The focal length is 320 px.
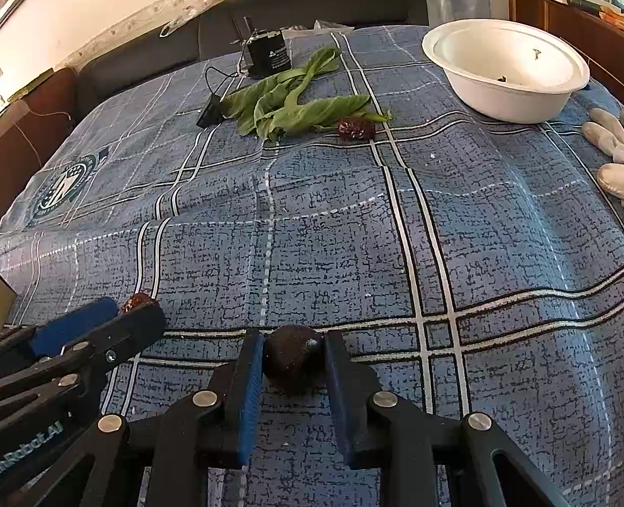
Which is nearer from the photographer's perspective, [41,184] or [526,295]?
[526,295]

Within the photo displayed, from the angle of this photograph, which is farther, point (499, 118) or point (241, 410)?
point (499, 118)

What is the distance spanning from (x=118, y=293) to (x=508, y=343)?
0.21 m

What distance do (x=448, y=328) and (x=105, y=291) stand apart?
20.3cm

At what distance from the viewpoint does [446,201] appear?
0.15 m

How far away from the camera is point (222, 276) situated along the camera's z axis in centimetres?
16.2

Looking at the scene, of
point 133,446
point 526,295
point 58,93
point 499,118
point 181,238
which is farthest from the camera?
point 58,93

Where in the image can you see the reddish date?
(137,301)

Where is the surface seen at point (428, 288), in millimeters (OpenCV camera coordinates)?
(53, 16, 135)

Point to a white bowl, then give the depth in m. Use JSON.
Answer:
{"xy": [507, 70], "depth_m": 0.223}

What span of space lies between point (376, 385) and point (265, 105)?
0.26 meters

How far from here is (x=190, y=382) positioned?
12.9 cm

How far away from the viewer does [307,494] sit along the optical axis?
9.1cm

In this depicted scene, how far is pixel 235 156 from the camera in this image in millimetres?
239

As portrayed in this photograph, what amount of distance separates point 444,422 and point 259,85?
1.056 feet

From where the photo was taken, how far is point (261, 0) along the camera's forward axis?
89.1cm

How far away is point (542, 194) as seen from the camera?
0.15m

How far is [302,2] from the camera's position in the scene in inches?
34.72

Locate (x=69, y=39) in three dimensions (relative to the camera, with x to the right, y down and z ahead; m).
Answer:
(-1.360, -1.257, 1.073)
